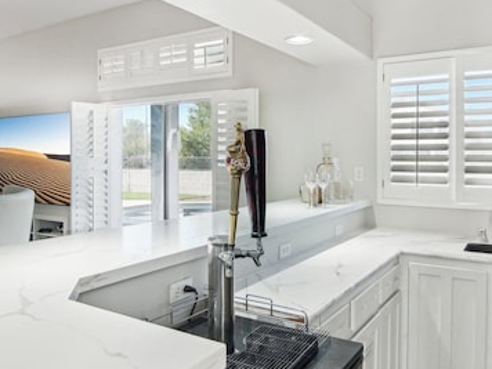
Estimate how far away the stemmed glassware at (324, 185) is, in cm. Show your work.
Edges: (324, 164), (322, 205)
True span ≈ 30.5 cm
Apparent span = √((324 − 322)² + (205 − 164)²) = 41 px
Focal length ≈ 430 px
Depth = focal length × true span ÷ apparent span = 430 × 30.5 ÷ 41 = 319.9 cm
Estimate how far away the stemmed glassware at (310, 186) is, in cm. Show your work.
Edges: (308, 170), (313, 207)
True span ≈ 27.5 cm
Apparent span = √((313 − 308)² + (207 − 170)²) = 37 px
Depth = focal length × true span ÷ apparent span = 430 × 27.5 ÷ 37 = 319.6 cm
